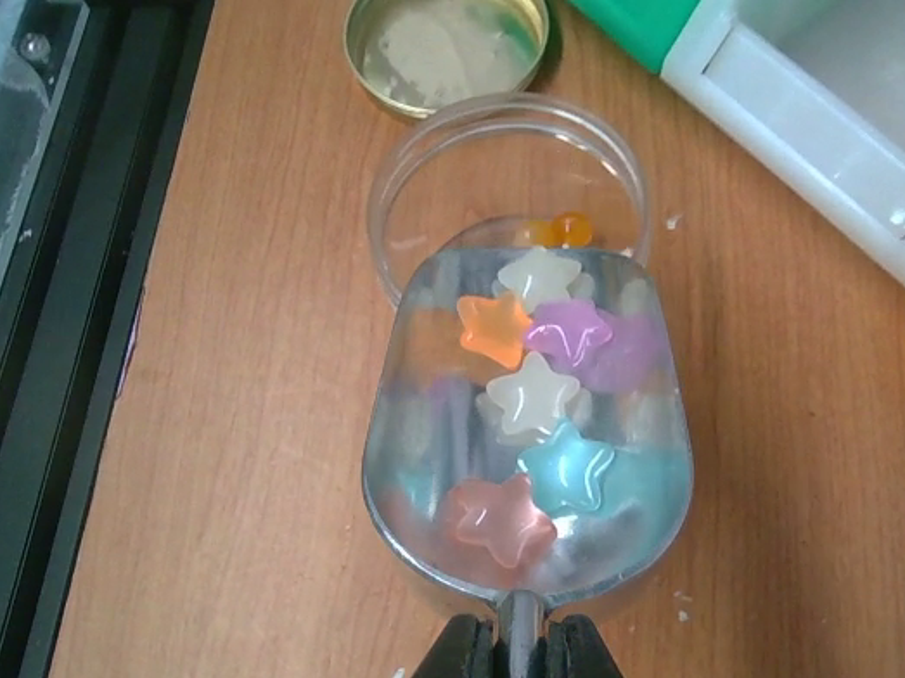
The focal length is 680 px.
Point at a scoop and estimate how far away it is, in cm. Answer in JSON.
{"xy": [528, 457], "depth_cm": 12.1}
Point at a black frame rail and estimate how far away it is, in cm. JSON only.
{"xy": [40, 396], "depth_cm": 25.3}
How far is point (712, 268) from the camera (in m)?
0.254
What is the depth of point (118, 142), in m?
0.285
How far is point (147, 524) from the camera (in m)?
0.235
